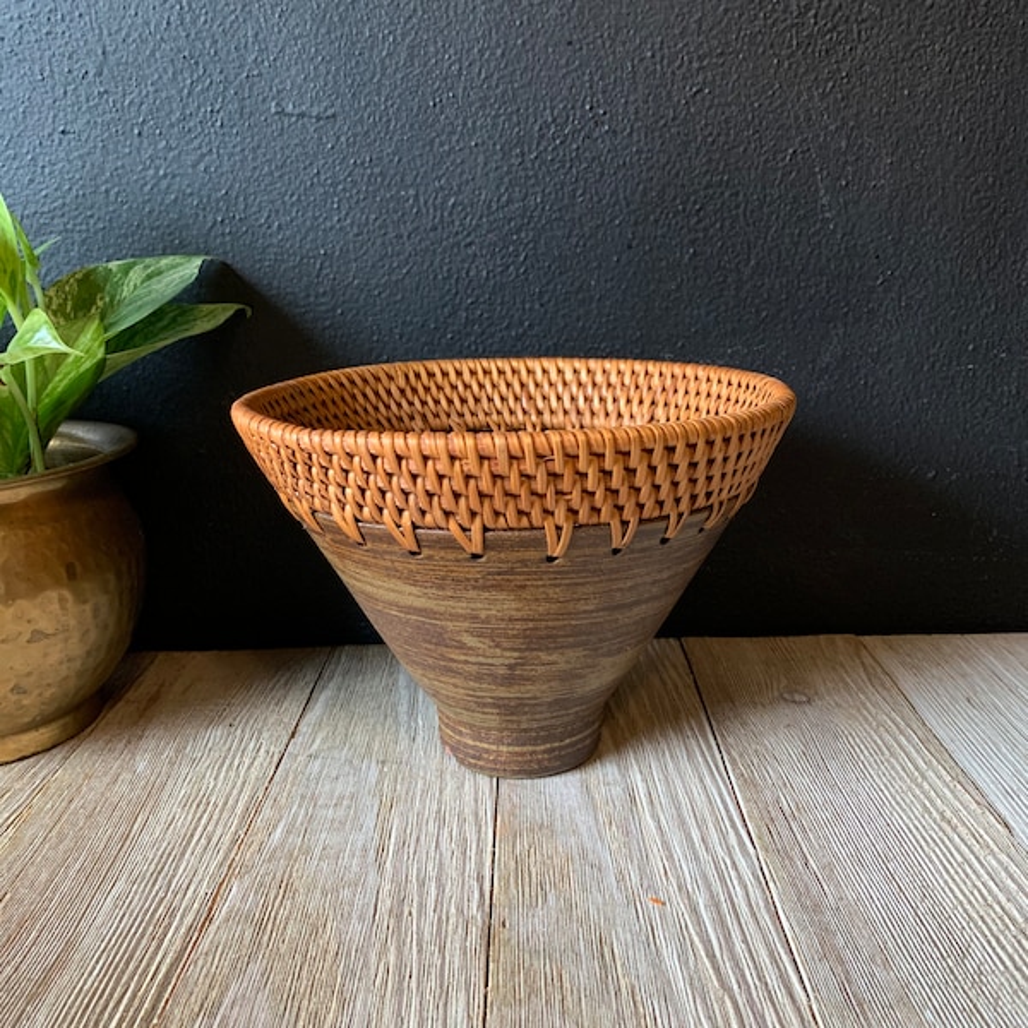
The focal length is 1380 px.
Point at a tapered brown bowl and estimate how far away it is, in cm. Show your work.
Pixel: (514, 523)
Edge pixels: (304, 523), (751, 492)
Size in the image = sqrt((751 - 304)**2 + (523 - 492)**2) = 448 px
True size ~ 17.2 cm
Distance = focal length * true size / size in the image = 1380 * 17.2 / 448 = 53.0 cm
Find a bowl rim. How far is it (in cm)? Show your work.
Pixel: (514, 434)
Edge pixels: (232, 413), (792, 408)
Size in the image = sqrt((792 - 232)**2 + (413 - 408)**2) = 560 px
True size ~ 20.2 cm
Distance = focal length * true size / size in the image = 1380 * 20.2 / 560 = 49.8 cm
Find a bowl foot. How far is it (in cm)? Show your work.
Pixel: (521, 746)
Edge pixels: (444, 746), (598, 742)
Size in the image = sqrt((598 - 444)**2 + (746 - 742)**2) = 154 px
True size ~ 6.6 cm
Distance = focal length * true size / size in the image = 1380 * 6.6 / 154 = 59.1 cm
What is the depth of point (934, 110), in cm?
64.0
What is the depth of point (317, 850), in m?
0.551
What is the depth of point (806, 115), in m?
0.639
